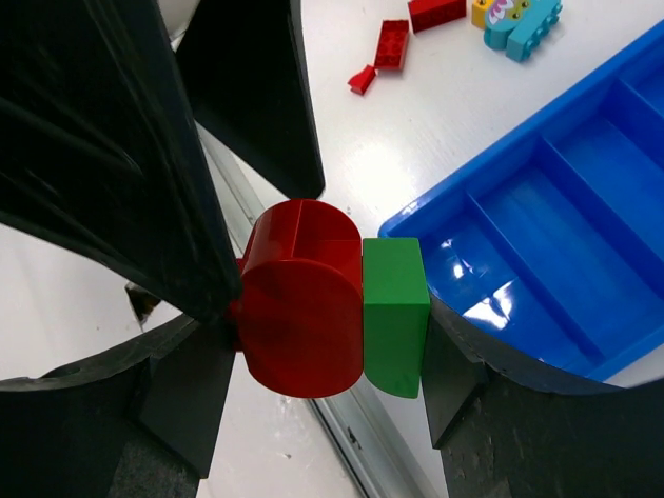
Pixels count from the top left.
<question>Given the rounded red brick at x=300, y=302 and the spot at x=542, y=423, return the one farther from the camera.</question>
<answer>The rounded red brick at x=300, y=302.</answer>
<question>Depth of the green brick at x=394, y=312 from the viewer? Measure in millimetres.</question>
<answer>117 mm.</answer>
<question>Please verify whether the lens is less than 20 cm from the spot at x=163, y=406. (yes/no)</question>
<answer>Yes.</answer>
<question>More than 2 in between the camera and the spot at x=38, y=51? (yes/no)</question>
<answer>Yes.</answer>
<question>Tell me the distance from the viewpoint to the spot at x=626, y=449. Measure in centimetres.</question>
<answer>4.2 cm.</answer>
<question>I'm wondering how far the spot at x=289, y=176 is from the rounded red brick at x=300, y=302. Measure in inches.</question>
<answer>2.5 in.</answer>
